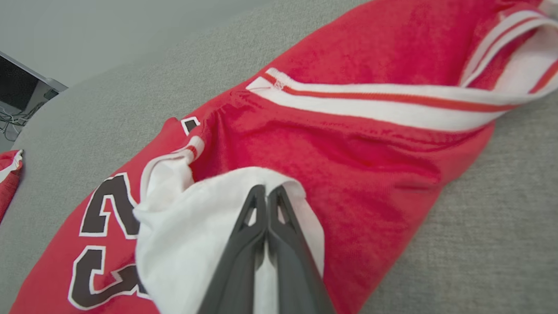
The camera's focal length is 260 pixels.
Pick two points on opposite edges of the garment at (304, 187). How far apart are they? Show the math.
Real size: about 12.5 cm
Opposite edges: (241, 83), (369, 294)
Size in the image = sqrt((369 - 241)^2 + (294 - 83)^2) = 247 px
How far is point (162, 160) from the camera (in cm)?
12.6
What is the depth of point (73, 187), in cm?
25.9
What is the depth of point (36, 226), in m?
0.268
